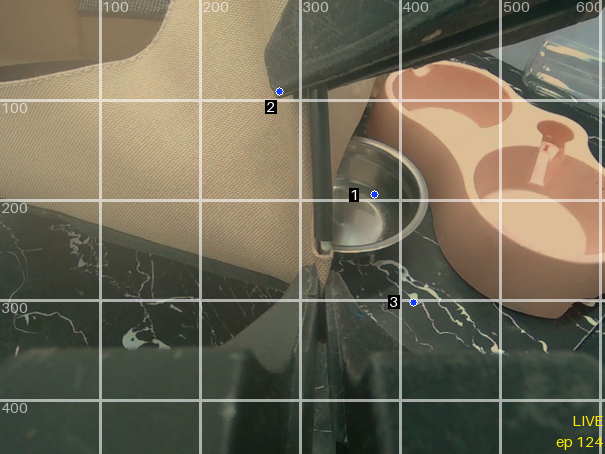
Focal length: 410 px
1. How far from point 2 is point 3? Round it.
Close to 23 cm.
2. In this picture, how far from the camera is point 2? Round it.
Depth: 12 cm.
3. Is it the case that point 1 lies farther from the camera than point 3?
Yes.
